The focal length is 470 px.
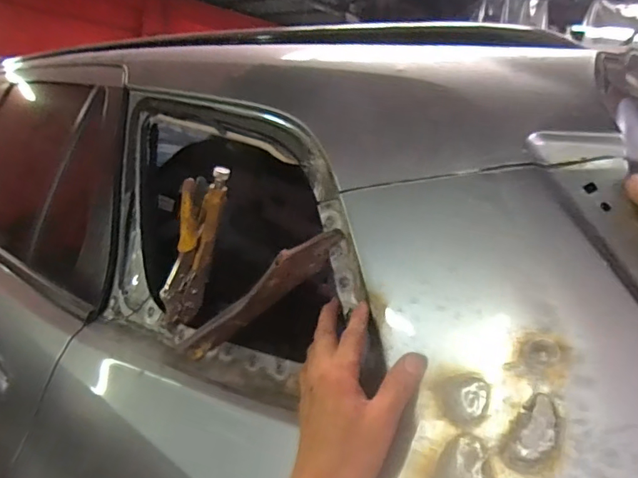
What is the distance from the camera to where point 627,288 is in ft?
1.142

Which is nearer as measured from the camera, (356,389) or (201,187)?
(356,389)

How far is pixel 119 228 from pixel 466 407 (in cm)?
57.2

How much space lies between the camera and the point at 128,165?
77.7 cm

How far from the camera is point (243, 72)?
0.660 m

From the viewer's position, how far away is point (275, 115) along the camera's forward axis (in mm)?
577

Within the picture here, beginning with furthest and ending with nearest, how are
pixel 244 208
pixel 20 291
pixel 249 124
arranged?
pixel 244 208, pixel 20 291, pixel 249 124

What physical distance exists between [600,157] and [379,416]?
272 millimetres

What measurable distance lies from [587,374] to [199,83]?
61.7 centimetres

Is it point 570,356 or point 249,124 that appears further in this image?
point 249,124

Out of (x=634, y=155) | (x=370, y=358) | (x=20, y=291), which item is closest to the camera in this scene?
(x=370, y=358)

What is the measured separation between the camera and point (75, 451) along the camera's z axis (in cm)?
59.0

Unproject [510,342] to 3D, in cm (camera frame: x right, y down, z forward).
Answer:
(14.4, 7.8, 36.2)

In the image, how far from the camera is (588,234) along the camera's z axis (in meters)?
0.370

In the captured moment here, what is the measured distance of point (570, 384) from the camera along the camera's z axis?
13.37 inches

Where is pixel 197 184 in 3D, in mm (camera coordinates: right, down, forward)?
(-135, -61, 523)

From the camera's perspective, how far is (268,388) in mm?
490

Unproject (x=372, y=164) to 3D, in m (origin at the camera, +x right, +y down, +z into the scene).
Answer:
(0.055, -0.077, 0.483)

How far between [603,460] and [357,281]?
23.1cm

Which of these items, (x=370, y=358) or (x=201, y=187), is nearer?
(x=370, y=358)

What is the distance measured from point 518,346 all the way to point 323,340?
0.519 feet

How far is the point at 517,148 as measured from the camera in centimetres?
41.3

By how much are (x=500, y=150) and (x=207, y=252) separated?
1.138 ft
